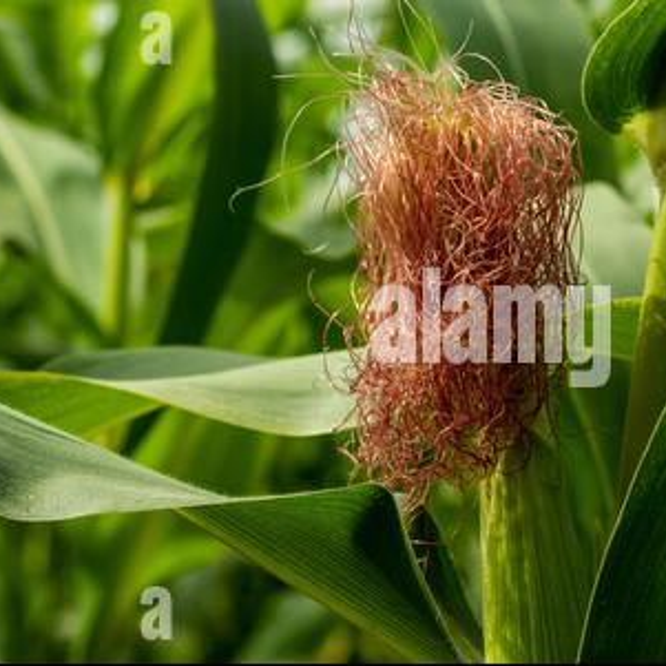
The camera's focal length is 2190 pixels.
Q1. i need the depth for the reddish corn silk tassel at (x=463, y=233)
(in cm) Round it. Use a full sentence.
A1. The reddish corn silk tassel at (x=463, y=233) has a depth from the camera of 64 cm.

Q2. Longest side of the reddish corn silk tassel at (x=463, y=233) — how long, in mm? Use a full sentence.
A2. Based on the photo, the length of the reddish corn silk tassel at (x=463, y=233) is estimated at 125 mm.

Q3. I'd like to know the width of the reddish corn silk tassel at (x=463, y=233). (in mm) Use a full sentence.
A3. To grasp the reddish corn silk tassel at (x=463, y=233), the gripper must open about 64 mm.

